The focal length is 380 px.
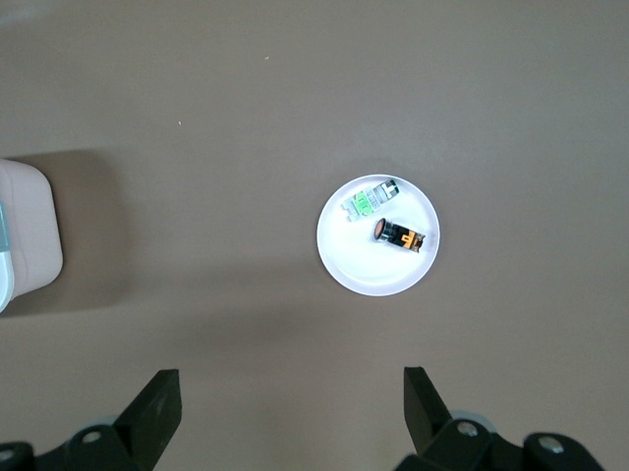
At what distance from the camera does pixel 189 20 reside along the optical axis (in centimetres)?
57.4

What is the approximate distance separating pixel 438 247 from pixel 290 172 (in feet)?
0.844

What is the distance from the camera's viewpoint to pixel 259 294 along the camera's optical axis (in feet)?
1.992

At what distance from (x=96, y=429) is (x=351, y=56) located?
57.6 centimetres

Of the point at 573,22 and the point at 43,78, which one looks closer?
the point at 573,22

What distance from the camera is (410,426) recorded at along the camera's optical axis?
0.137 meters

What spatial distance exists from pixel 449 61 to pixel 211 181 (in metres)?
0.403

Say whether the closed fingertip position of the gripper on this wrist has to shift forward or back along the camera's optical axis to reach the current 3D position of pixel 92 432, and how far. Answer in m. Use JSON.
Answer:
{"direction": "back", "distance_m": 0.060}

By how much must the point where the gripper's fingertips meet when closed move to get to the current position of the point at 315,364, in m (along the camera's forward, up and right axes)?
(0.449, -0.146, 0.010)

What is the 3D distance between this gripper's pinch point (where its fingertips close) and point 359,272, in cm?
43.7

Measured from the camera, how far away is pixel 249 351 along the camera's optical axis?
61.6 centimetres

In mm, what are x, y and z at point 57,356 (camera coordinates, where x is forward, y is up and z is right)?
(631, -201, -435)

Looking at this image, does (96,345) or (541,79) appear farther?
(96,345)

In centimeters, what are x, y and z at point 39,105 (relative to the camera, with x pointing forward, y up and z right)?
(59.5, 20.8, -43.8)

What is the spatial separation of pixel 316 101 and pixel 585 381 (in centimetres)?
60.6

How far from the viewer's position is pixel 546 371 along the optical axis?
596mm

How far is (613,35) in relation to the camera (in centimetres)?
54.9

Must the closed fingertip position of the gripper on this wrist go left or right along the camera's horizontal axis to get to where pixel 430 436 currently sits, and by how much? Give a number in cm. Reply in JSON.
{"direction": "right", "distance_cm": 4.5}

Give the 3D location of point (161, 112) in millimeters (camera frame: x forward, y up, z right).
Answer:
(588, 194, -241)

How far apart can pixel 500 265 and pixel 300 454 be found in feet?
1.468

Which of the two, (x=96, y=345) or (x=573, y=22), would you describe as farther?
(x=96, y=345)

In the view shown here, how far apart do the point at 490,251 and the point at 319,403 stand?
0.364 metres

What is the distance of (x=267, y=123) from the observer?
0.583 meters

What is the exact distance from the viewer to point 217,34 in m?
0.574

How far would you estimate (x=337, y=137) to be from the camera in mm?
580
